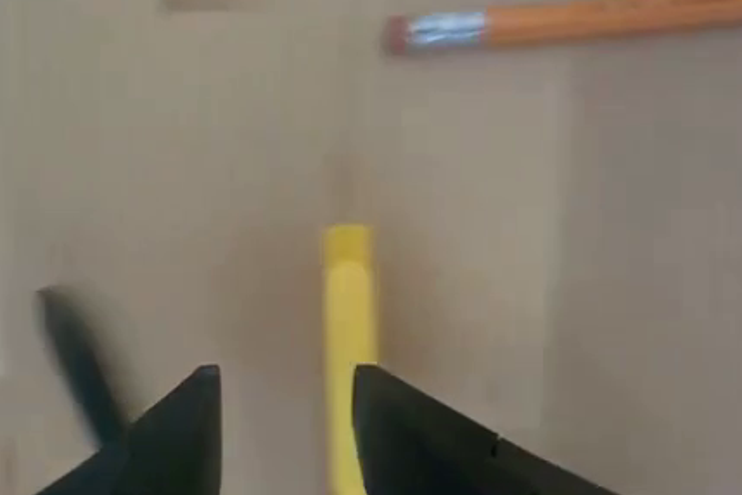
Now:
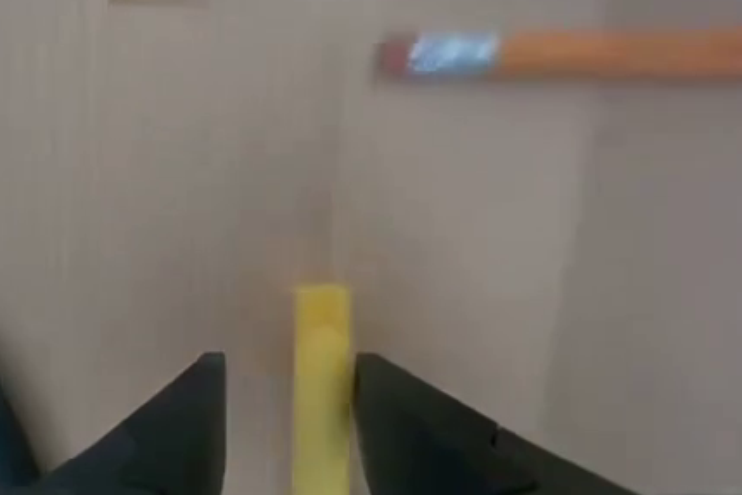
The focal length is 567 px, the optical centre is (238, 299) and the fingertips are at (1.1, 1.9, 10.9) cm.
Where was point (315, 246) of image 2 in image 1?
[338, 197]
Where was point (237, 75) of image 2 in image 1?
[270, 62]
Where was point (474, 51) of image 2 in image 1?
[465, 26]
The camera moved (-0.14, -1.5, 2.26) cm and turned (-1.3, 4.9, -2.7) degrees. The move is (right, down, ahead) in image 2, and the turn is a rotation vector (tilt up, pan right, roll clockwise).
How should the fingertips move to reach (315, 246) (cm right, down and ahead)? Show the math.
Same point in image 1: (338, 197)
Lens distortion: small
Corrected for the turn = (338, 197) rotated by (1.3, -4.9, 2.7) degrees = (294, 189)
Disparity in y = 189 - 246 = -57 px
Pixels from centre = 189 - 299 = -110 px
Depth = (focal length * move down - pixels from centre * move ahead) / disparity = (567 * (-1.5) - (-110) * 2.26) / (-57) = (-850.5 - (-248.6)) / (-57) = -601.9 / (-57) = 10.6 cm
Right of the camera = (x - centre x) * depth / focal length = (315 - 238) * 10.6 / 567 = 1.4 cm
Down from the camera = (y - centre y) * depth / focal length = (246 - 299) * 10.6 / 567 = -1.0 cm
From the fingertips = (right, down, depth) - fingertips = (1.4, -1.0, 10.6) - (1.1, 1.9, 10.9) = (0.3, -2.9, -0.3) cm
Is that point where the fingertips would close? no
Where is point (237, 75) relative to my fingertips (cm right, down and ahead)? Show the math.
Same point in image 1: (270, 62)
Lens distortion: small
Corrected for the turn = (270, 62) rotated by (1.3, -4.9, 2.7) degrees = (233, 48)
Disparity in y = 48 - 75 = -27 px
Pixels from centre = 48 - 299 = -251 px
Depth = (focal length * move down - pixels from centre * move ahead) / disparity = (567 * (-1.5) - (-251) * 2.26) / (-27) = (-850.5 - (-567.26)) / (-27) = -283.24 / (-27) = 10.5 cm
Right of the camera = (x - centre x) * depth / focal length = (237 - 238) * 10.5 / 567 = 0.0 cm
Down from the camera = (y - centre y) * depth / focal length = (75 - 299) * 10.5 / 567 = -4.1 cm
From the fingertips = (right, down, depth) - fingertips = (0.0, -4.1, 10.5) - (1.1, 1.9, 10.9) = (-1.1, -6.0, -0.4) cm
Is that point where the fingertips would close? no
